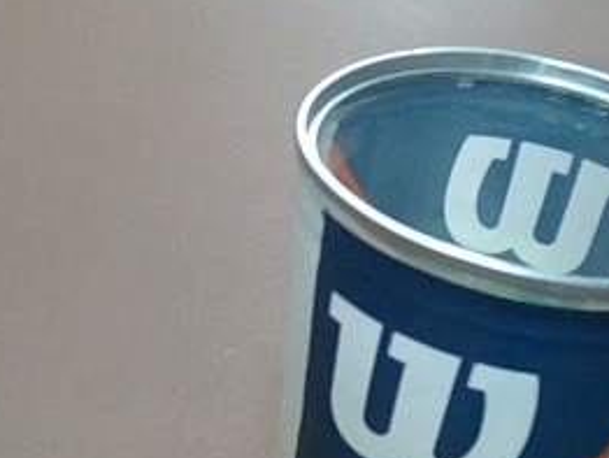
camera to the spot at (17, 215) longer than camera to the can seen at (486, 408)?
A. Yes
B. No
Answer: A. Yes
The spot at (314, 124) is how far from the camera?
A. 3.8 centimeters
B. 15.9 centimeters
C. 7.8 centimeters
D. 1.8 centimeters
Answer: B. 15.9 centimeters
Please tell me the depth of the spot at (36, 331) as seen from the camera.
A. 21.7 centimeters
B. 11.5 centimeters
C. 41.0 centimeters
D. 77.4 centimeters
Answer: C. 41.0 centimeters
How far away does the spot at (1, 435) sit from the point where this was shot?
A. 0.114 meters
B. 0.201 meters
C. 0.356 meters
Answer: C. 0.356 meters
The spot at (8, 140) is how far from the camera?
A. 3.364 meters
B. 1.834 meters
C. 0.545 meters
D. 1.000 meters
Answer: C. 0.545 meters
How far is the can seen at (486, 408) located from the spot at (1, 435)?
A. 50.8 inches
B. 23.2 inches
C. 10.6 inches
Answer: C. 10.6 inches
